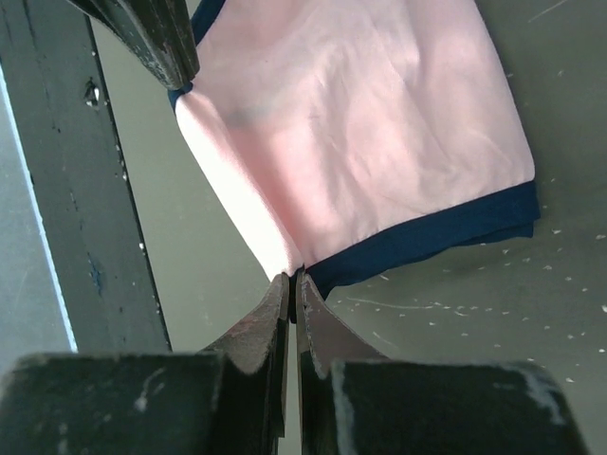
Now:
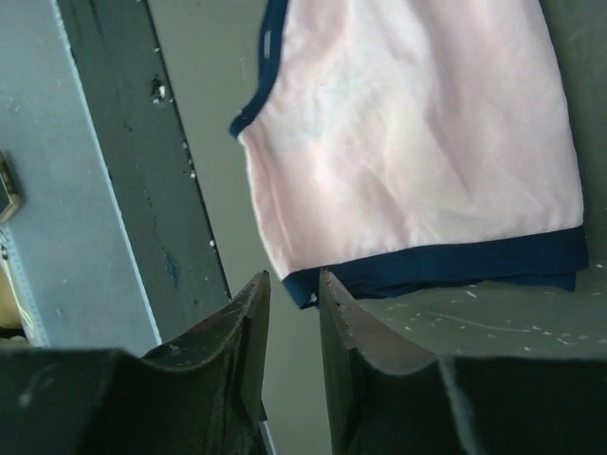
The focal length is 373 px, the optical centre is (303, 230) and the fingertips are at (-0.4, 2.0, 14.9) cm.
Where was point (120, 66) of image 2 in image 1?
[52, 68]
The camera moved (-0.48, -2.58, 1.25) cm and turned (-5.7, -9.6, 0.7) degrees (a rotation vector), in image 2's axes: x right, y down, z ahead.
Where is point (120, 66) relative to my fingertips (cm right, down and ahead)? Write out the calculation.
Match in image 1: (52, 68)
Lens distortion: small
With the camera's turn undone = (52, 68) rotated by (5.7, 9.6, -0.7) degrees = (123, 42)
Shift in y = 42 - 66 = -24 px
Pixels from centre = 42 - 230 = -188 px
Depth = (focal length * move down - pixels from centre * move ahead) / shift = (373 * (-2.58) - (-188) * 1.25) / (-24) = (-962.34 - (-235)) / (-24) = -727.34 / (-24) = 30.3 cm
Right of the camera ~ -15.0 cm
Down from the camera ~ -13.5 cm
Offset = (right, down, depth) - fingertips = (-15.0, -13.5, 30.3) - (-0.4, 2.0, 14.9) = (-14.6, -15.5, 15.4) cm
Between the fingers? no
